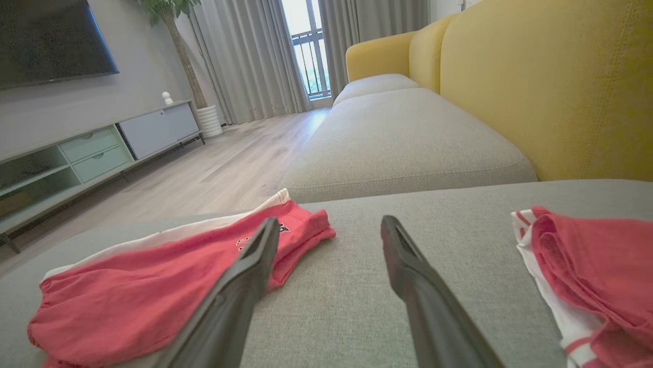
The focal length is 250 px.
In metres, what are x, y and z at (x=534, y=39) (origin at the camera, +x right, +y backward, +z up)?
(0.424, -0.491, 0.337)

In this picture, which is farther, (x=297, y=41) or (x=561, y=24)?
(x=297, y=41)

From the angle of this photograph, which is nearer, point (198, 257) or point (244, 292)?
point (244, 292)

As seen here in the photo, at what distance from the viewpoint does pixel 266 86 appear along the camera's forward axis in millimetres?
3534

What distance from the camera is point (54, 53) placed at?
5.680 feet

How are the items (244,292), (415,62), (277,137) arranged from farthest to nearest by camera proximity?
(277,137), (415,62), (244,292)

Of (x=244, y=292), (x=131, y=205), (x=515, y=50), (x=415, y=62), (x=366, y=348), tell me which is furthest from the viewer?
(x=415, y=62)

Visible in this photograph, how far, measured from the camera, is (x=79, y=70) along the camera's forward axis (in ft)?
6.215

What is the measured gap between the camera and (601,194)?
0.294 m

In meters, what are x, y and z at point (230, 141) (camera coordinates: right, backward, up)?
(-1.060, -2.766, 0.689)

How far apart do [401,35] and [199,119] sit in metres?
2.364

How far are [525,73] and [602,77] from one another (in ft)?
0.654

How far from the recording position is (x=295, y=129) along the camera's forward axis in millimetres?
2654

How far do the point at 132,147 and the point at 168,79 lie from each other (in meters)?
1.280

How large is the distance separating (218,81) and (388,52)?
2474mm

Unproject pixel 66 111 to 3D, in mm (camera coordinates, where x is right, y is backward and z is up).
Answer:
(-2024, -1850, 718)

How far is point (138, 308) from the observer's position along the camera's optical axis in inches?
8.55

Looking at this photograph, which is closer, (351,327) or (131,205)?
(351,327)

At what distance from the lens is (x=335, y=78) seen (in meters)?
3.343

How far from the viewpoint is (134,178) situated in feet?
7.197

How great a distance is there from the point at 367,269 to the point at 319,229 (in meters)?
0.070

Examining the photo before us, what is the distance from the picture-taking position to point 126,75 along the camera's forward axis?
2.356 m

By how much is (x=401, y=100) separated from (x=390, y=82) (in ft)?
2.672
